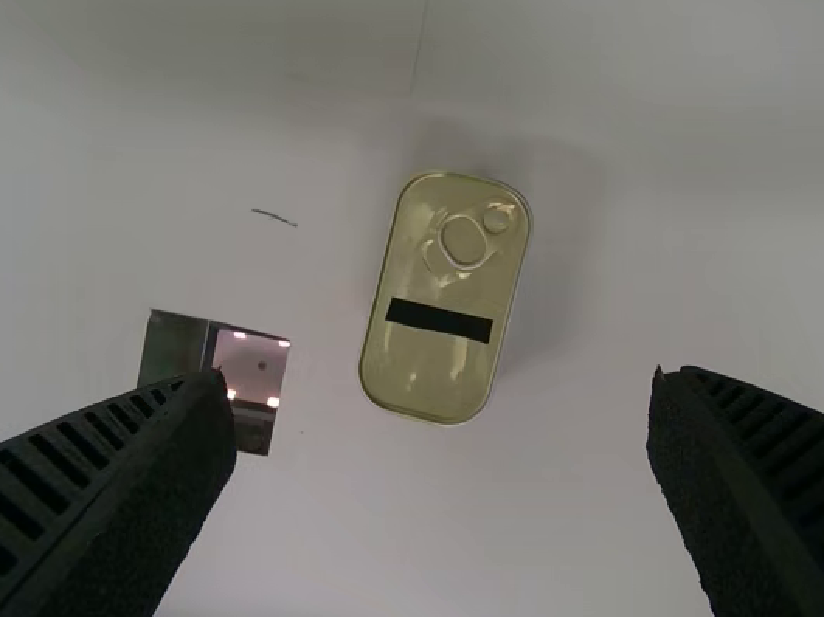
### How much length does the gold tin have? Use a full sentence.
The longest visible dimension of the gold tin is 100 millimetres.

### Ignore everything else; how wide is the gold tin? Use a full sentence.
The width across the gold tin works out to 54 millimetres.

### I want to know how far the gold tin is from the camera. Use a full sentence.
The camera sees the gold tin at a depth of 246 millimetres.

